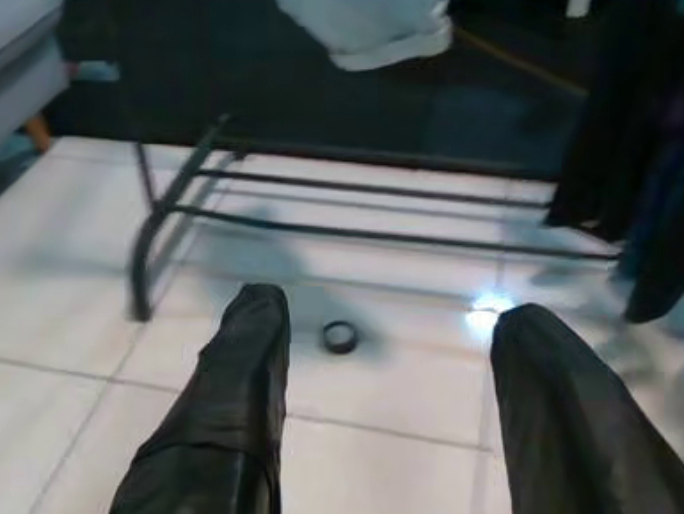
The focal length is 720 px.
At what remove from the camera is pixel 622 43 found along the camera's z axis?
888 millimetres

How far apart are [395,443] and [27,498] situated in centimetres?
48.8

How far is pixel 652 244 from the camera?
91.3 cm

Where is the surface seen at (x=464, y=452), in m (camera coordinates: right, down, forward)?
(0.160, 0.257, 0.951)

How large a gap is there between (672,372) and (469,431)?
1.044ft

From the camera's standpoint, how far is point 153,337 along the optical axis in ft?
3.716

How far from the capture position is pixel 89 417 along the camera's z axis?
102.5cm

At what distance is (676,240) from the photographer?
34.40 inches

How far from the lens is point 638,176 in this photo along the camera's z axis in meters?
0.927

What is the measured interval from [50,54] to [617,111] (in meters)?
1.082

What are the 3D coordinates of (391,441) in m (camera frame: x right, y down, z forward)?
(0.066, 0.247, 0.966)

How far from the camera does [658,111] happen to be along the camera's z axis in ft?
2.841

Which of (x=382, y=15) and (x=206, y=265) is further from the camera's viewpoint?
(x=206, y=265)

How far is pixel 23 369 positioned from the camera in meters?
1.095

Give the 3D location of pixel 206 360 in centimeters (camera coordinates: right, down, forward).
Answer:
(-1.6, 1.3, 8.7)

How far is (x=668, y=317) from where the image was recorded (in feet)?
3.713

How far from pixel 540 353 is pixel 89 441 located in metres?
1.010

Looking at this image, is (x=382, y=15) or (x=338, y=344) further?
(x=338, y=344)

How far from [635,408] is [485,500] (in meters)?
0.886
